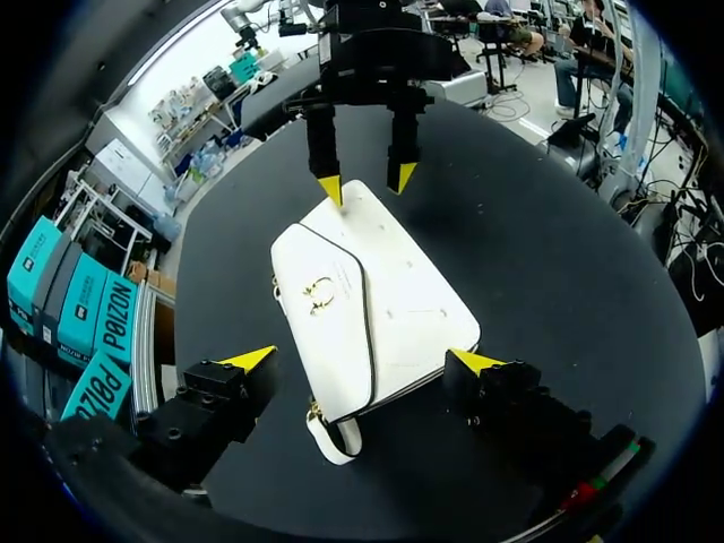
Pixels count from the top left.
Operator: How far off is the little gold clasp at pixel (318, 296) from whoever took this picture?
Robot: around 20.9 centimetres
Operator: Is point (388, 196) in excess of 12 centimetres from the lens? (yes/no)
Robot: yes
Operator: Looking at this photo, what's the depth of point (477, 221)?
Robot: around 23.6 centimetres
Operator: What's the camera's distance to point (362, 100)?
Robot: around 15.7 centimetres
